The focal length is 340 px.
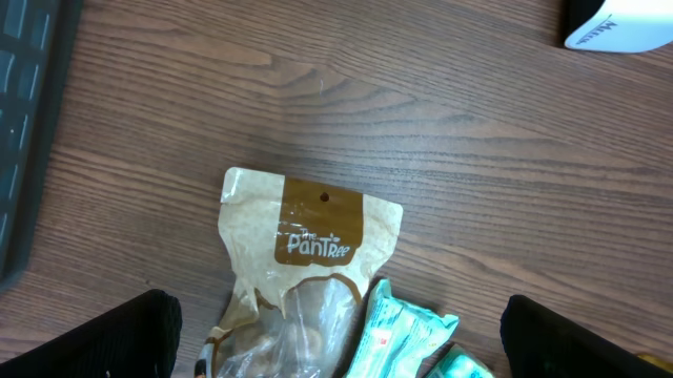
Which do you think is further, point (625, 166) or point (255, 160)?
point (625, 166)

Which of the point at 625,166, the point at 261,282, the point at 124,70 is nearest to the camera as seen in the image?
the point at 261,282

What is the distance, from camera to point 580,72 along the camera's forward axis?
31.3 centimetres

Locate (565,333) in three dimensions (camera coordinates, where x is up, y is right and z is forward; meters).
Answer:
(-0.030, 0.048, 0.071)

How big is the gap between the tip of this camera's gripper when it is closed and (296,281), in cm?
16.7

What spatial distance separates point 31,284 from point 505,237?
422mm

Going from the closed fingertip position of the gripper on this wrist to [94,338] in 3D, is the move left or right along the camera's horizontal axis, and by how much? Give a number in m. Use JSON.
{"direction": "left", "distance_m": 0.047}

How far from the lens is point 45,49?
0.255 m

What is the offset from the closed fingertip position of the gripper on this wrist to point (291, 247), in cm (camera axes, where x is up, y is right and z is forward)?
(-0.8, -3.2, 15.2)

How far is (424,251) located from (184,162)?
22.7 centimetres

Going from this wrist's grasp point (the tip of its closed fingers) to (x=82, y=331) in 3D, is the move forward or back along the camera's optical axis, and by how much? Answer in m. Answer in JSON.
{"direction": "back", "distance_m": 0.028}

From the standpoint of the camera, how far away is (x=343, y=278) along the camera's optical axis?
276 mm

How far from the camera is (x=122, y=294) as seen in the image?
297 mm

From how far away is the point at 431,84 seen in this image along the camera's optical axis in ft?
1.001

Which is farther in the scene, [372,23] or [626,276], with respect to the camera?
[626,276]

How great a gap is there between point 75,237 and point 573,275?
453mm

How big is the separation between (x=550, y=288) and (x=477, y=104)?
0.186m

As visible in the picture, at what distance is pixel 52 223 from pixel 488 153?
1.275 ft

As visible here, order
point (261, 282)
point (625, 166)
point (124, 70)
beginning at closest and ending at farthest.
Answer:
point (261, 282) → point (124, 70) → point (625, 166)

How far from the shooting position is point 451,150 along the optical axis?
30.8cm

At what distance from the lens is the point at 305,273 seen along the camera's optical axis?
0.256 meters

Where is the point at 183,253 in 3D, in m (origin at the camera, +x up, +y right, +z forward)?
(-0.055, -0.135, 0.298)

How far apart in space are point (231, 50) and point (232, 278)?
199 mm

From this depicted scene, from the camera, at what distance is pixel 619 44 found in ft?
0.976

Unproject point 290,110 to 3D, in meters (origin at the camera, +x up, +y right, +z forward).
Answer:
(0.070, -0.041, 0.299)

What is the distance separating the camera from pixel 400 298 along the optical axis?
1.019ft
